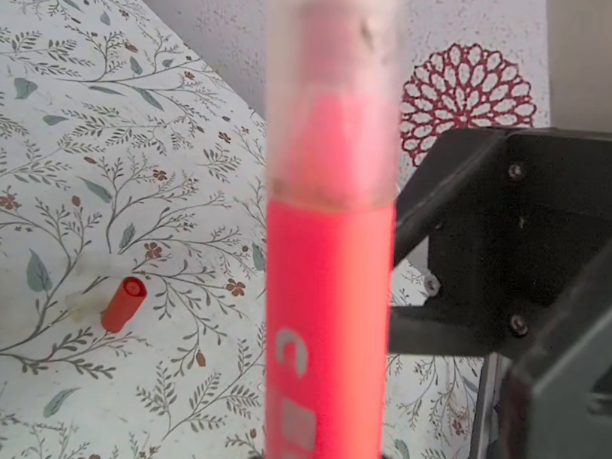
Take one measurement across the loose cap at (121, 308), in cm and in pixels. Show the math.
Physical span: about 4.2 cm
Opposite edges: (107, 332), (140, 279)
Span in the image = sqrt((140 - 107)^2 + (332 - 279)^2) = 62 px
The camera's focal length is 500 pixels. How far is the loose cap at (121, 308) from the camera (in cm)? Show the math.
Distance from the camera = focal length * physical span / span in the image = 500 * 4.2 / 62 = 33.9 cm
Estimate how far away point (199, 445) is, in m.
0.32
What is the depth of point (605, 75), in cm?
14.2
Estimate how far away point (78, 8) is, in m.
0.58
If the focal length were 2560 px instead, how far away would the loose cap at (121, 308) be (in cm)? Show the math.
Distance from the camera = focal length * physical span / span in the image = 2560 * 4.2 / 62 = 173.4 cm
